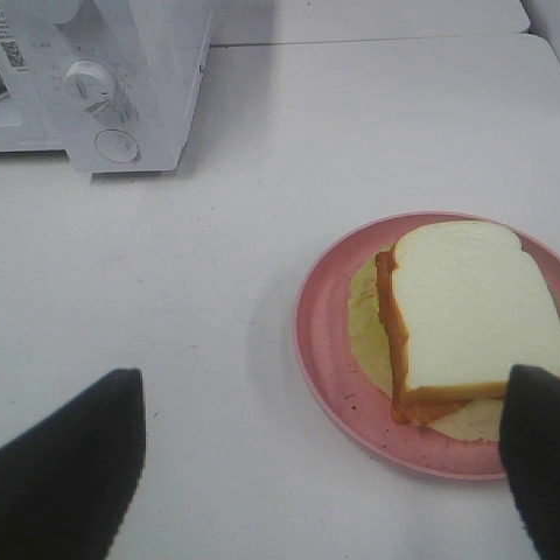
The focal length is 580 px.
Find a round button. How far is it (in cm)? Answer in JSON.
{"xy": [117, 146], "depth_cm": 50.7}
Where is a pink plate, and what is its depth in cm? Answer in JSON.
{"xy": [350, 399], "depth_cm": 38.3}
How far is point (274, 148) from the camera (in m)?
0.572
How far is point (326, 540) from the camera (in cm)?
33.0
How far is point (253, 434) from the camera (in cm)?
37.4
